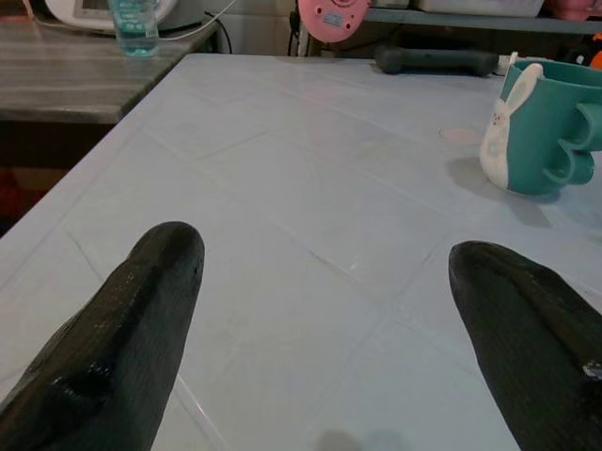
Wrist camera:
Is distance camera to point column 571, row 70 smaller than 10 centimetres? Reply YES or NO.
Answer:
NO.
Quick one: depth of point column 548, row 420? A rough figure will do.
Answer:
7 centimetres.
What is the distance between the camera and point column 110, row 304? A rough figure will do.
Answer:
7 centimetres.
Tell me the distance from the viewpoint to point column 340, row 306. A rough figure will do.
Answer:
21 centimetres.
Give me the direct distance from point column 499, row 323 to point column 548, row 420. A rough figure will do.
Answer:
2 centimetres.
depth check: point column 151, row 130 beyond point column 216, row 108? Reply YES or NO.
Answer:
NO.
